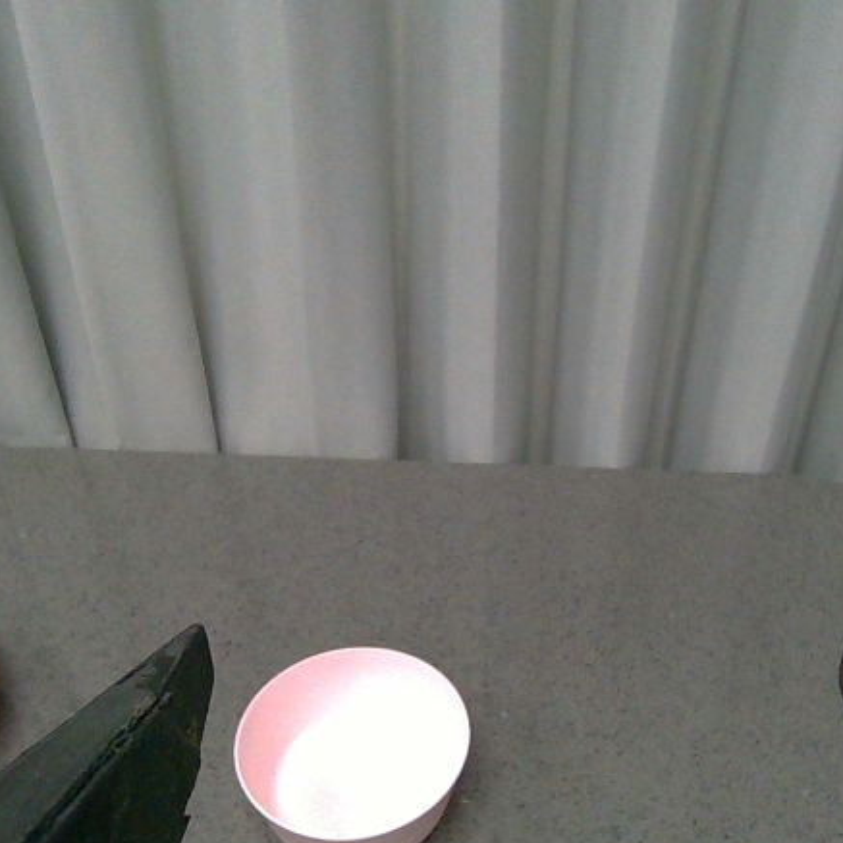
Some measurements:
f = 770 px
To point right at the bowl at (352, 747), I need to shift 6.4 centimetres to the left and 28.7 centimetres down.
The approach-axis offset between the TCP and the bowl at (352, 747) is 22.5 centimetres.
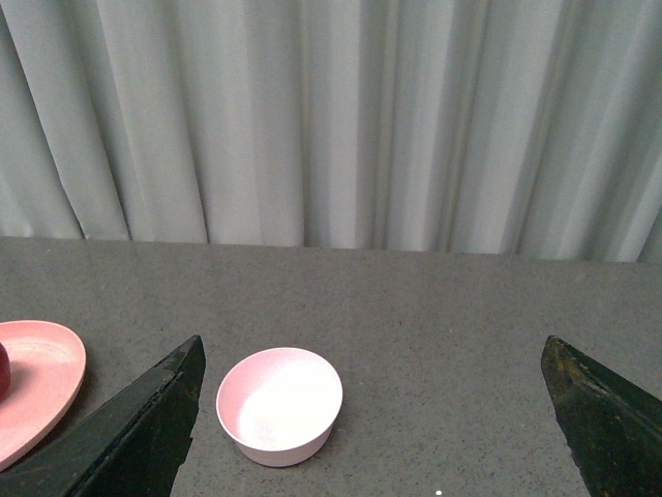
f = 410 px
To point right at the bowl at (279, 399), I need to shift 6.4 centimetres to the left and 28.7 centimetres down.
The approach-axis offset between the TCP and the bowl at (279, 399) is 22.8 centimetres.
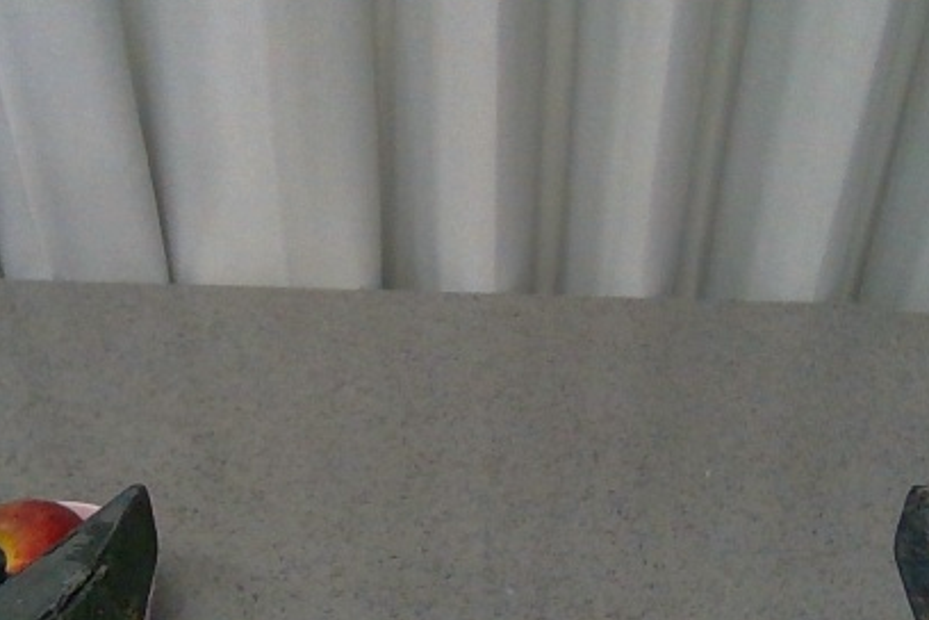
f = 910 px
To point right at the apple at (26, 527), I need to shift 17.4 centimetres to the left and 19.2 centimetres down.
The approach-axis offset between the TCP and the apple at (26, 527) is 19.6 centimetres.
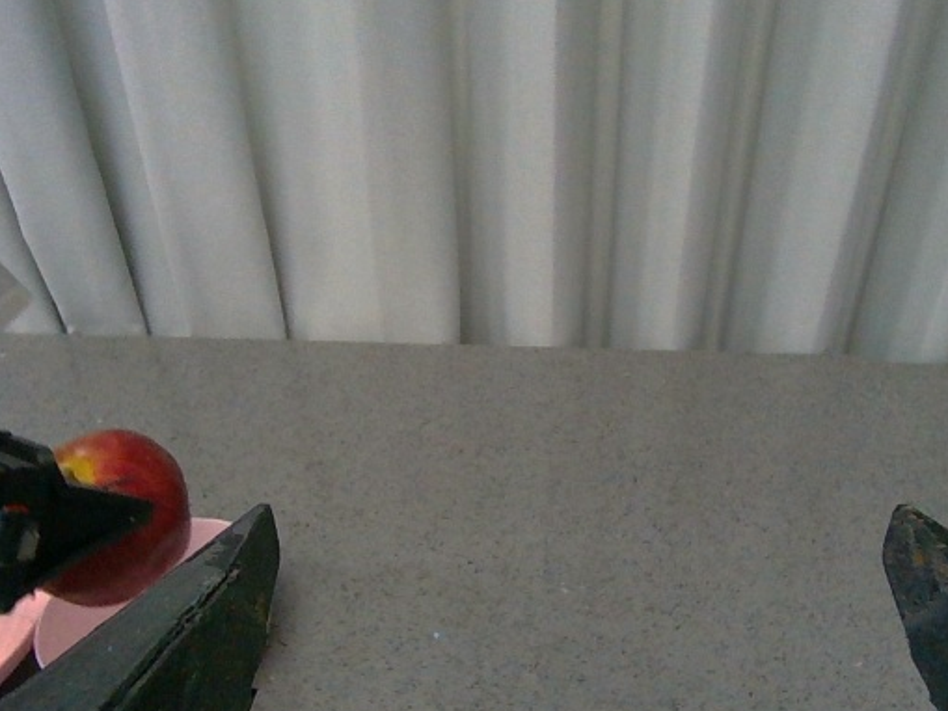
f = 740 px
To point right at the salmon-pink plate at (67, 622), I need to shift 24.5 centimetres to the left and 25.4 centimetres down.
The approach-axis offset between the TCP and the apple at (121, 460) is 19.8 centimetres.
